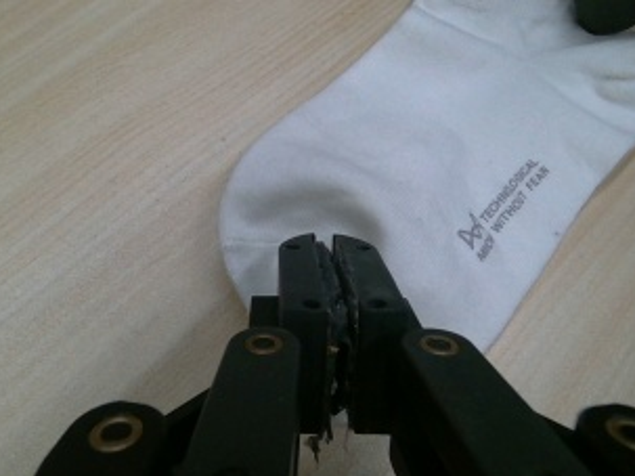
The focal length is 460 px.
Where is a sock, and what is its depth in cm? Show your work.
Position in the image: (443, 160)
Edges: (344, 75), (554, 245)
Span in the image = √((554 − 344)² + (245 − 75)²) = 270 px
Physical span ≈ 8.1 cm
Distance = focal length × physical span / span in the image = 460 × 8.1 / 270 = 13.8 cm
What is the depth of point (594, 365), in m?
0.12
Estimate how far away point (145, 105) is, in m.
0.13
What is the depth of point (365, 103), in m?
0.14
